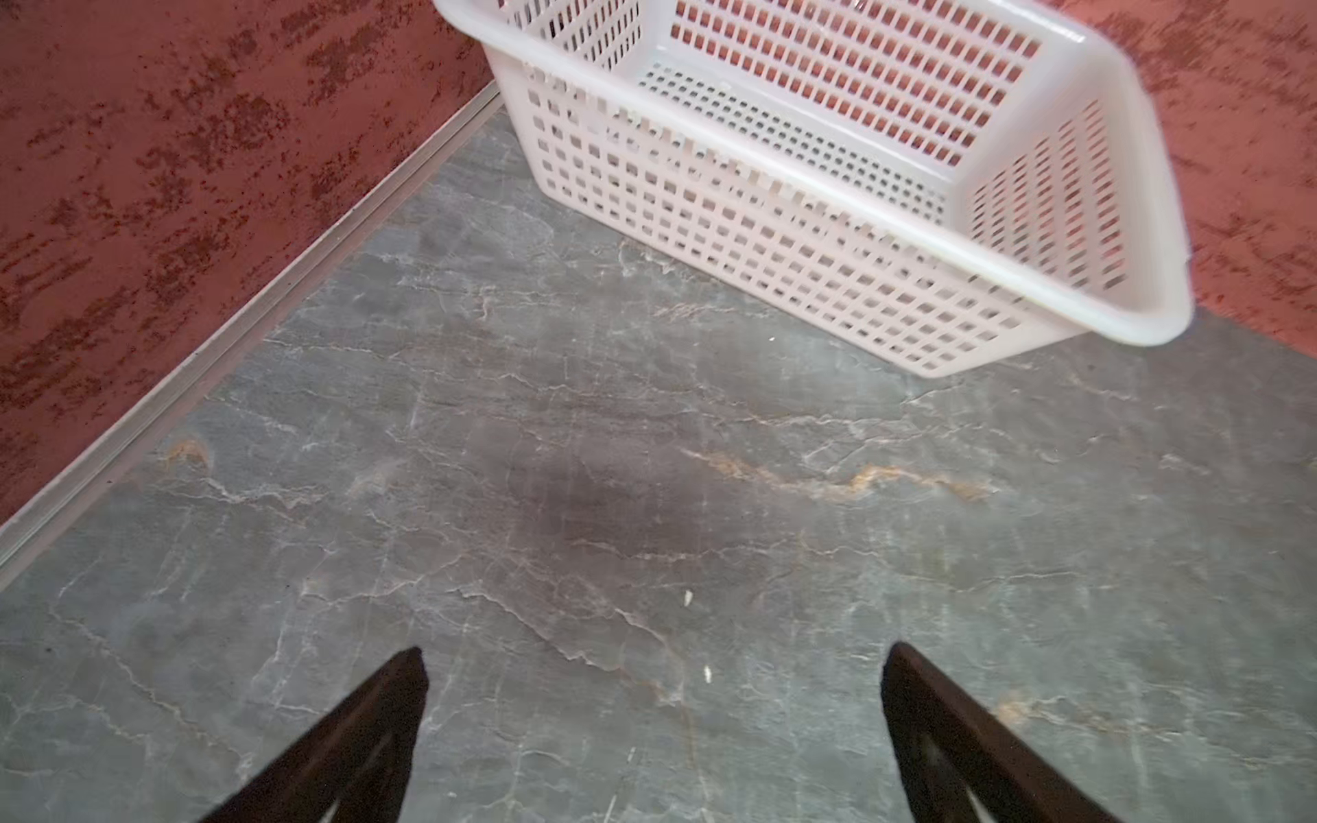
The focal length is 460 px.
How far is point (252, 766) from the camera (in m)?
0.160
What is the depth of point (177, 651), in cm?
17.0
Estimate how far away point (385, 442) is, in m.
0.216
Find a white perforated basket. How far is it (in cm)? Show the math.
Position in the image: (784, 235)
Edges: (540, 188), (1178, 188)
Size in the image = 1178 − 540 = 638 px
Real size ≈ 33.3 cm
Depth = focal length × real size ÷ size in the image = 460 × 33.3 ÷ 638 = 24.0 cm
